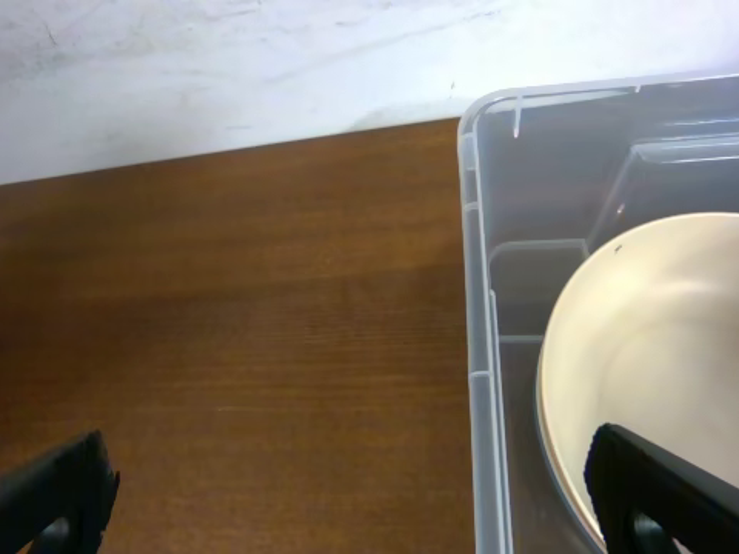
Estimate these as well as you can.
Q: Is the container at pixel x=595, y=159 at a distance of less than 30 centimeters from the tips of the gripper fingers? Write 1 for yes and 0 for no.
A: 1
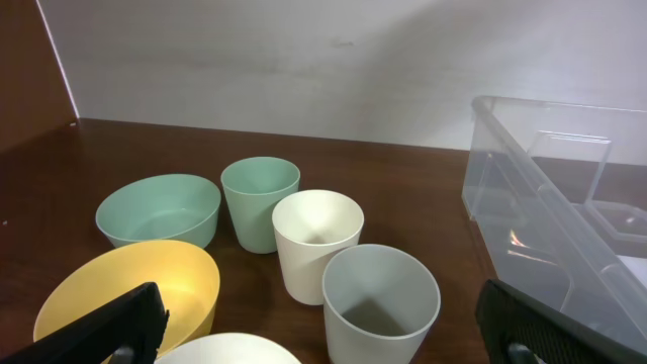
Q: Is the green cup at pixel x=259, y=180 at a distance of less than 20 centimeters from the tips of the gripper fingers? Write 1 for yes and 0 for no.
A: 0
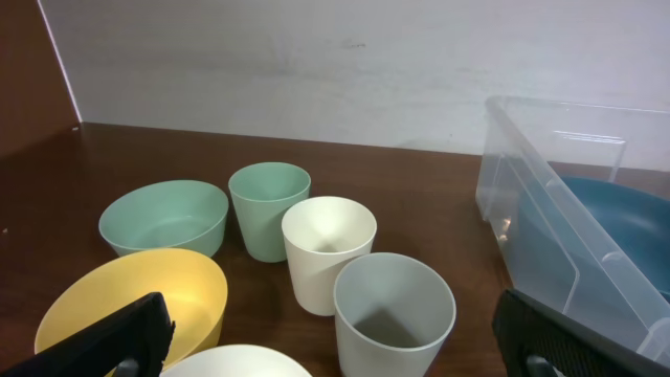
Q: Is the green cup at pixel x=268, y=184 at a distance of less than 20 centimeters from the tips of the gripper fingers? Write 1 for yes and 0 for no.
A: 0
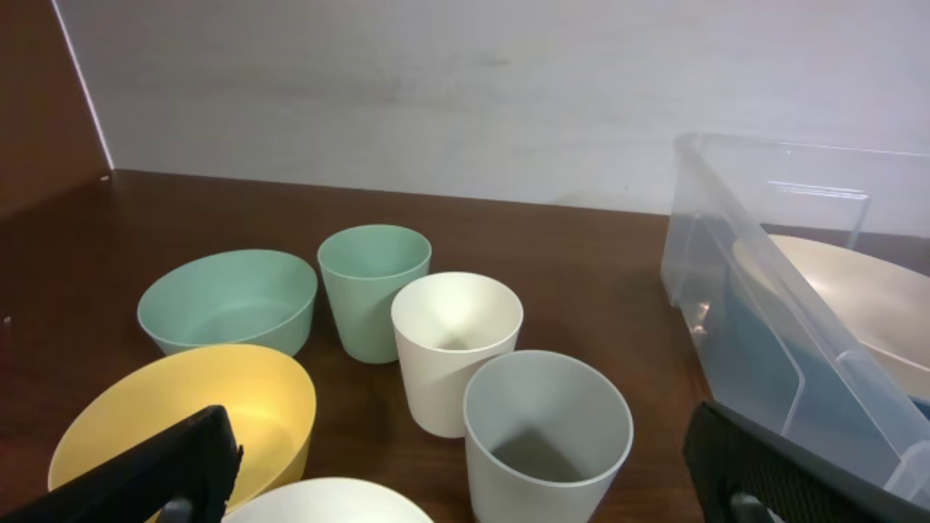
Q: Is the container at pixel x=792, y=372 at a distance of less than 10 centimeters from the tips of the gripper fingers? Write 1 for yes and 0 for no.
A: 0
